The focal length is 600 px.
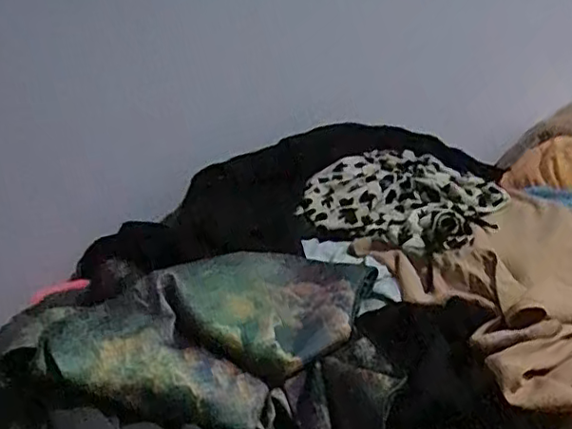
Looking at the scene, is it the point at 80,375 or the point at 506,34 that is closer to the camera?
the point at 80,375

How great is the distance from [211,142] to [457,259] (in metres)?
0.355

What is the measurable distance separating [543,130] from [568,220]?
1.201 feet

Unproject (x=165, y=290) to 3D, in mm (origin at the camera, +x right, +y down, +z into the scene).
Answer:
(-116, 74, 578)

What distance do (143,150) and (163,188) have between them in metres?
0.154

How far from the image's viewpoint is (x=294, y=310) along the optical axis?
0.594 m

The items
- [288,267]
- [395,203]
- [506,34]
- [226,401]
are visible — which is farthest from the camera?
[506,34]

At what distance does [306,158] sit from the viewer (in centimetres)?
94.5

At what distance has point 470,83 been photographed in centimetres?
121.6

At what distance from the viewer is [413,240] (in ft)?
2.258

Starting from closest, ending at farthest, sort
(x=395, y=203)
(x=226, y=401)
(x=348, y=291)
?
(x=226, y=401) → (x=348, y=291) → (x=395, y=203)

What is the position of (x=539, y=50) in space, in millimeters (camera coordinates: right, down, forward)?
(530, -343, 1257)

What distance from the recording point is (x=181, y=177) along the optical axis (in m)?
0.832

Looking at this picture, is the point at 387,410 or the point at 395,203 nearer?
the point at 387,410

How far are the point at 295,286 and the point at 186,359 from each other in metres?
0.149

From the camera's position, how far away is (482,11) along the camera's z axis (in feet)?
3.683

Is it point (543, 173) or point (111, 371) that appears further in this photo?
point (543, 173)

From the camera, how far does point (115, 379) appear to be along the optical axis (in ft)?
1.633

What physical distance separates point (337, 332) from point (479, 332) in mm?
130

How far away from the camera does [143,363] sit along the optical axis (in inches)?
19.68

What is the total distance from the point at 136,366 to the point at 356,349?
0.616 ft

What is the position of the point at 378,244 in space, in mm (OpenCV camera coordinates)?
(108, 35, 699)

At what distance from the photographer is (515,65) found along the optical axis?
126.5 centimetres
